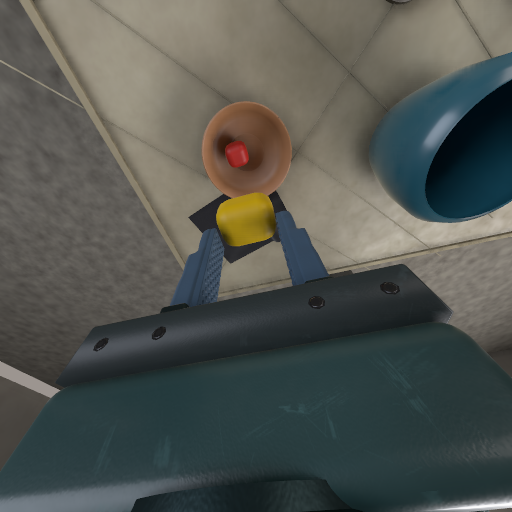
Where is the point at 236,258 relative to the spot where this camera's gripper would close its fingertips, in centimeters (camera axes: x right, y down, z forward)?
(-4.8, 2.5, 39.8)

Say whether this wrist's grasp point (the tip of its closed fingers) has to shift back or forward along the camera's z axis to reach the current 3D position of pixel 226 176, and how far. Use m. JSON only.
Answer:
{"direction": "forward", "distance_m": 0.256}

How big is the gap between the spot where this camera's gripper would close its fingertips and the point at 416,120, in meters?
0.294

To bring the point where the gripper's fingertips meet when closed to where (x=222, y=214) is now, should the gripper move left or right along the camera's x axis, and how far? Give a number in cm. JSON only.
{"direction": "left", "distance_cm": 1.8}

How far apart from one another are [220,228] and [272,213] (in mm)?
40

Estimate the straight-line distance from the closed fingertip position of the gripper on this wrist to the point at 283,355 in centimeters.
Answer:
11.2

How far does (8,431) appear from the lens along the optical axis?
2.217 metres

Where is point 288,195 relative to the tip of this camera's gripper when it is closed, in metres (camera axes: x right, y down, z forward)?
(0.079, -0.119, 0.303)

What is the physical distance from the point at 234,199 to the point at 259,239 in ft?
0.117

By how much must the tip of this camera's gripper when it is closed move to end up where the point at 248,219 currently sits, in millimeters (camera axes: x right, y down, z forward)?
(0, -7, -11)

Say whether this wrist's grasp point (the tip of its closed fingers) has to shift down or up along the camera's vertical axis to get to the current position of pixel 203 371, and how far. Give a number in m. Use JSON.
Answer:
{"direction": "down", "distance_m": 0.047}

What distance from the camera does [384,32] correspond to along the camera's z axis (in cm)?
31.0

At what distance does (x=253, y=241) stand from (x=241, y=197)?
34 mm

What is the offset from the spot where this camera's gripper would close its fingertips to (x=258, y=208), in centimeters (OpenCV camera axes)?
(0.7, -1.5, -1.3)

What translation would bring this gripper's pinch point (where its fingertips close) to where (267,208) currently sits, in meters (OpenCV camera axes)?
(0.014, -0.015, -0.011)

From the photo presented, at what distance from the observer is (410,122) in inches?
10.83

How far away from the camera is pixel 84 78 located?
1.063 feet

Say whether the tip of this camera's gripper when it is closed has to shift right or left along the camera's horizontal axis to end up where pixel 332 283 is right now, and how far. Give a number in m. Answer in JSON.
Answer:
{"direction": "right", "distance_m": 0.030}

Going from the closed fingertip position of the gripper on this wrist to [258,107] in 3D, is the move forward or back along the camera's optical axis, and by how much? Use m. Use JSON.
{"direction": "forward", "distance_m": 0.168}

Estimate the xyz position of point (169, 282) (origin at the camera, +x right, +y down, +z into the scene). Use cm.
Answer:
(-66.9, 20.5, 155.3)
